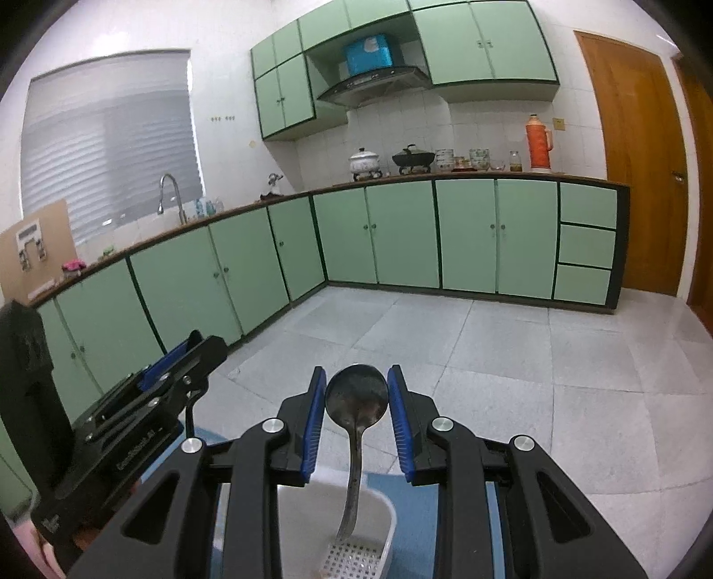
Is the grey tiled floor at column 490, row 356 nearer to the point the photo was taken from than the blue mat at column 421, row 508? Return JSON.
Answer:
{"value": false}
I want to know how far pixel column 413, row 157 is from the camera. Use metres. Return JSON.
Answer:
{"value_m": 1.61}
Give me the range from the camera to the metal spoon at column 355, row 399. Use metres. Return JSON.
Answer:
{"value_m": 0.11}
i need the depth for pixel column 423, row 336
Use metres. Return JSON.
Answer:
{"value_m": 1.37}
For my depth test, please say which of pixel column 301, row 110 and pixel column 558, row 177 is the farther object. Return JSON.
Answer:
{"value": "pixel column 301, row 110"}
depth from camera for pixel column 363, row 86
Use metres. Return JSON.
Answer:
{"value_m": 1.41}
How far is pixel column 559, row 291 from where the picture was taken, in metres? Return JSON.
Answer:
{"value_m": 1.29}
